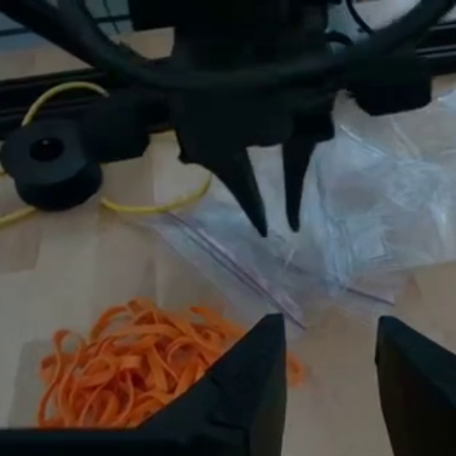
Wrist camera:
The approach-axis offset between the TCP and the plastic bag at (x=418, y=199) is 249 mm.
The side of the gripper that the black spool is on is the left.
In the pointing direction, the distance still to close between the jaws and the black spool is 251 mm.
The horizontal offset in the image from the tool tip to the plastic bag at (x=418, y=199) is 93 mm right.
